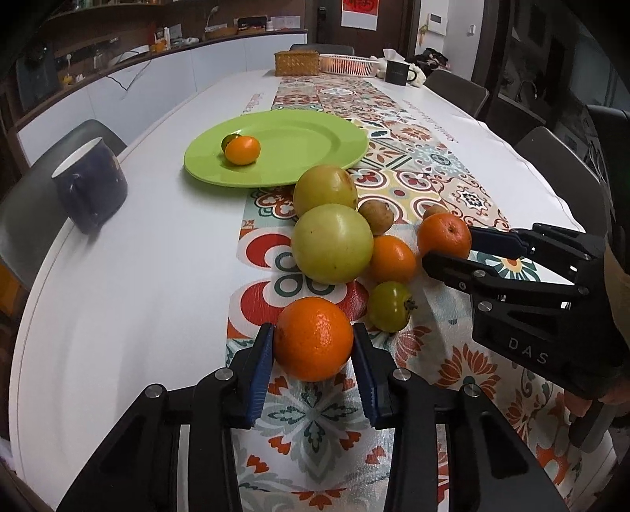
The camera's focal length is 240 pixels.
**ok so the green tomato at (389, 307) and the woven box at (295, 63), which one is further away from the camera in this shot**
The woven box

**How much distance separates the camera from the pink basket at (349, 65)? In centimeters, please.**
~66.9 cm

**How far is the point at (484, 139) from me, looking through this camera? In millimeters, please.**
~399 mm

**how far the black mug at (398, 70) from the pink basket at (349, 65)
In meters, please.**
~0.186 m

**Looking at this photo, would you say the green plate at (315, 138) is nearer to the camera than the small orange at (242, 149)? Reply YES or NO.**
NO

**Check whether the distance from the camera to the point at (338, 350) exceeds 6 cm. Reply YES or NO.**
YES

